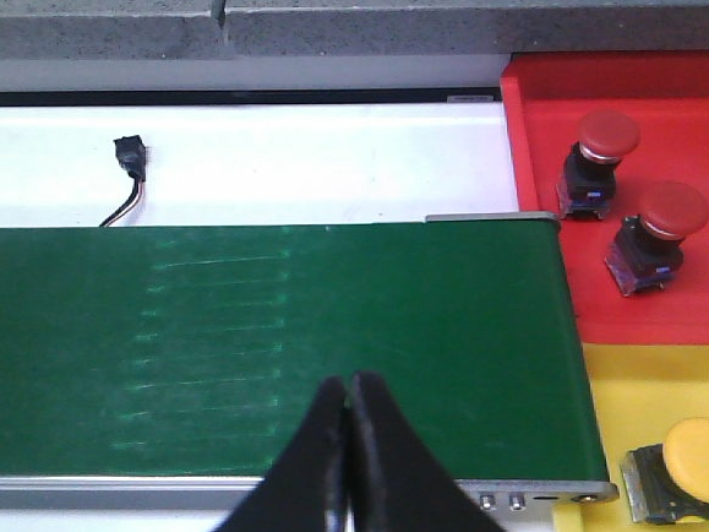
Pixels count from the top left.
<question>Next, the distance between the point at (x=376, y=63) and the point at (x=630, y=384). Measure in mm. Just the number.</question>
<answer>300</answer>
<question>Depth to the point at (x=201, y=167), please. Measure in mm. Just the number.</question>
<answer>482</answer>
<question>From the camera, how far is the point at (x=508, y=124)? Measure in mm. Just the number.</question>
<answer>451</answer>
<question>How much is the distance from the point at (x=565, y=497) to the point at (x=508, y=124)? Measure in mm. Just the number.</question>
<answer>271</answer>
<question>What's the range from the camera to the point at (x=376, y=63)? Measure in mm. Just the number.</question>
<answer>484</answer>
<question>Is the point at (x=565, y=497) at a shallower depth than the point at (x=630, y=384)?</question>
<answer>Yep</answer>
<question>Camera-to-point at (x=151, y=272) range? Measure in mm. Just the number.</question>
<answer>348</answer>
